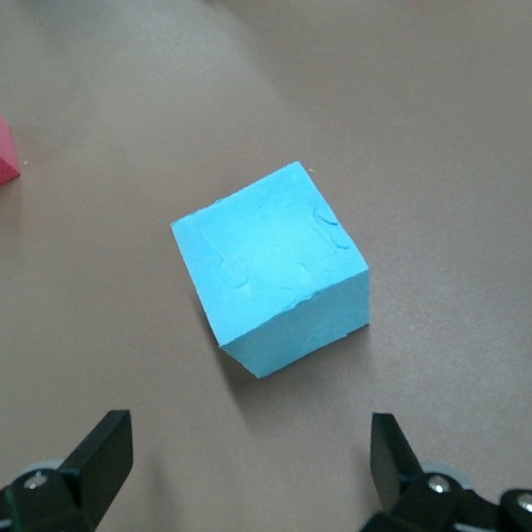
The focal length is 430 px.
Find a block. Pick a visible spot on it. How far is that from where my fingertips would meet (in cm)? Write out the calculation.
Where the fingertips would meet: at (254, 424), depth ≈ 16.4 cm
Block: at (278, 274), depth ≈ 16.0 cm
Forward = object depth - fingertip depth = 16.0 - 16.4 = -0.4 cm
Right of the fingertips ≈ 0.9 cm
Down from the fingertips ≈ -5.7 cm
Total distance = sqrt(forward^2 + right^2 + down^2) = sqrt((-0.4)^2 + 0.9^2 + (-5.7)^2) = 5.8 cm
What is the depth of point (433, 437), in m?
0.18
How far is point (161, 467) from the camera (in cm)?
19.4
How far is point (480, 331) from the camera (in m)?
0.20
